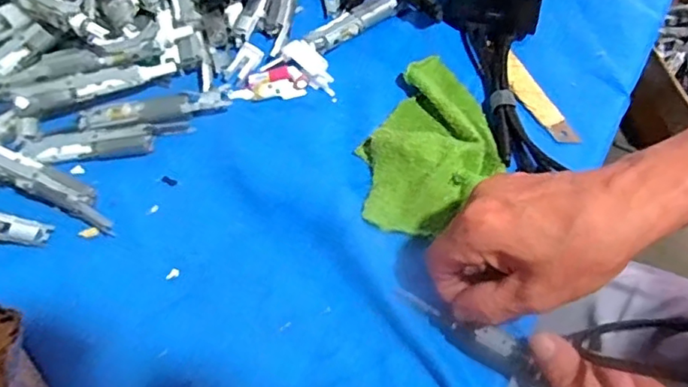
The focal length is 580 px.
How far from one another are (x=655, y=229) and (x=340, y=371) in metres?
0.194

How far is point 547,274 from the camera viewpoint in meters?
0.283

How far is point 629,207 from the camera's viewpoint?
0.893ft

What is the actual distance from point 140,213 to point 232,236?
67 millimetres

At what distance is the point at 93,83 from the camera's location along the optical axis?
444mm

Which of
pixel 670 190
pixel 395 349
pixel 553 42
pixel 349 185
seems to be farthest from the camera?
pixel 553 42

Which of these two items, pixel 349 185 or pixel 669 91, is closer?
pixel 349 185

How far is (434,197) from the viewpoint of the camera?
380 millimetres

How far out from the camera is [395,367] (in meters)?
0.352

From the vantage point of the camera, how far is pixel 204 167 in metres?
0.427

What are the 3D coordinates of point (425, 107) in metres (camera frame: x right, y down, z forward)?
(0.061, -0.065, 0.427)

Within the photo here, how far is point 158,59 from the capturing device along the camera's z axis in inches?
18.26

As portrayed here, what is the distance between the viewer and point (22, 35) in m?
0.445

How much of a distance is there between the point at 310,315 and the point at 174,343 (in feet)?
0.262

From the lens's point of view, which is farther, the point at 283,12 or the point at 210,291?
the point at 283,12

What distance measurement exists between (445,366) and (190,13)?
0.327 meters

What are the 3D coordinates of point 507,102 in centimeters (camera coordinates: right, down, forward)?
(11.9, -6.6, 40.7)

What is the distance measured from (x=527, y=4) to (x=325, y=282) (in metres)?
0.253

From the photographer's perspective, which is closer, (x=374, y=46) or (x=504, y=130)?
(x=504, y=130)

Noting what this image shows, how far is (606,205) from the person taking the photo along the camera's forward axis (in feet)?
0.901

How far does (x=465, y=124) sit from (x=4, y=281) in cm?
30.9

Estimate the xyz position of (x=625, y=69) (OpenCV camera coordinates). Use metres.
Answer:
(0.221, -0.097, 0.427)

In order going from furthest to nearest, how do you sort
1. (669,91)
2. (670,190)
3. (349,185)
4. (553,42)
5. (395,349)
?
(669,91), (553,42), (349,185), (395,349), (670,190)
